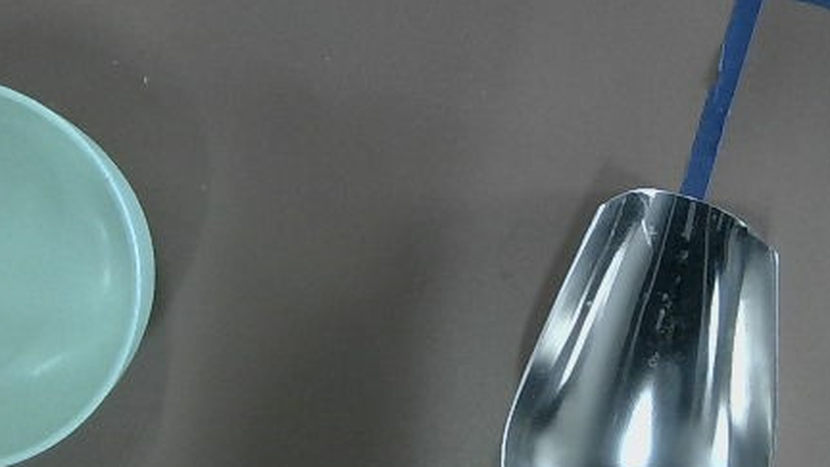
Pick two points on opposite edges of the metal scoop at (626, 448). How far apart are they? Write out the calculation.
Actual size ≈ 9.9 cm
Edges: (504, 442), (769, 456)
Size in pixels = √((769 - 504)² + (456 - 442)²) = 265 px
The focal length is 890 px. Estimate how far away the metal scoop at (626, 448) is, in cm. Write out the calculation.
Depth = focal length · actual size / size in pixels = 890 · 9.9 / 265 = 33.2 cm
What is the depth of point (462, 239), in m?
0.352
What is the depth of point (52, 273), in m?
0.347
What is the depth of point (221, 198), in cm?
35.4
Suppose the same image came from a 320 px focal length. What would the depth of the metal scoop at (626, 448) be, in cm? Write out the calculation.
Depth = focal length · actual size / size in pixels = 320 · 9.9 / 265 = 12.0 cm
